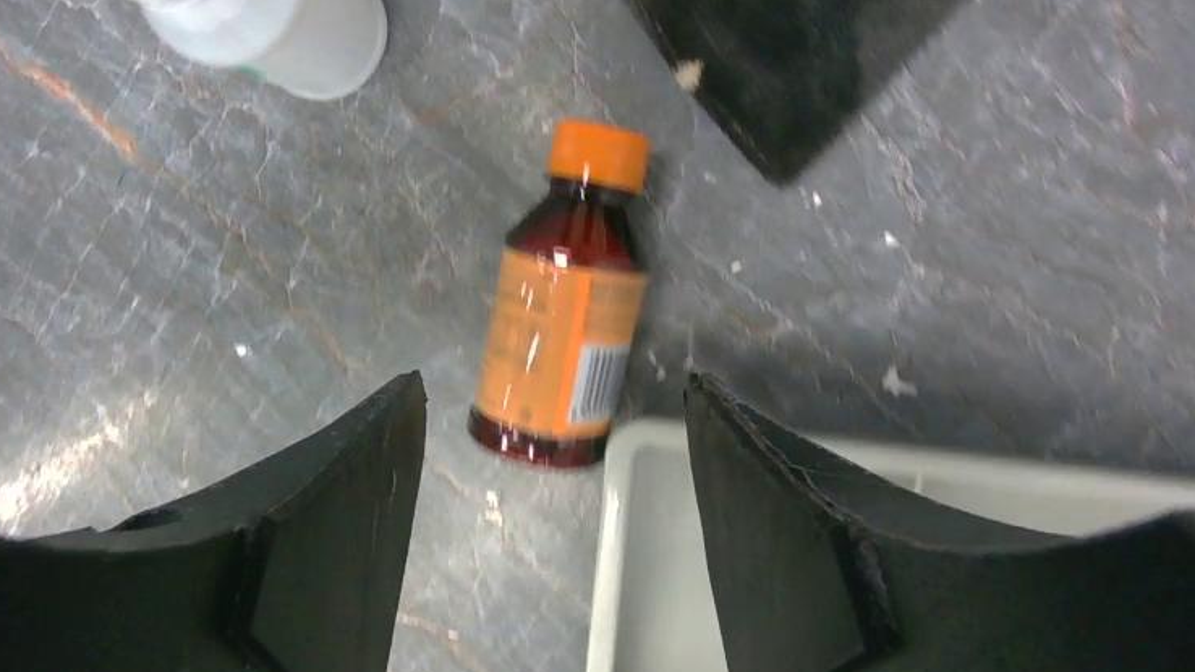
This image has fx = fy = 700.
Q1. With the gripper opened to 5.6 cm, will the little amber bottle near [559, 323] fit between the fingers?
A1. yes

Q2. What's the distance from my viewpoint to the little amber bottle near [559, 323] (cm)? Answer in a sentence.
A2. The camera sees the little amber bottle near [559, 323] at a depth of 19 cm.

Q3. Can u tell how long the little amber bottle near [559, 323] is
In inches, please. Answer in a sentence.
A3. The true length of the little amber bottle near [559, 323], not its pixel size, is 4 in.

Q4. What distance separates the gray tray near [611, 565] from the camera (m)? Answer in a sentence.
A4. The gray tray near [611, 565] is at a depth of 0.21 m.

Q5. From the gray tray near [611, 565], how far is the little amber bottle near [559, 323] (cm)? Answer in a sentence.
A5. A straight line from the gray tray near [611, 565] to the little amber bottle near [559, 323] would be 8 cm long.

